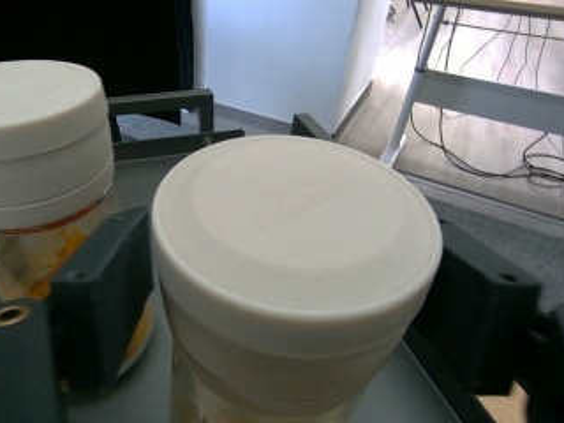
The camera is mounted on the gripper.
Depth estimate for the cream lid at (298,242), please. In cm, please. Answer: 6.6 centimeters
Grasp planning: width of the cream lid at (298,242)? In cm, please. Answer: 5.1 centimeters
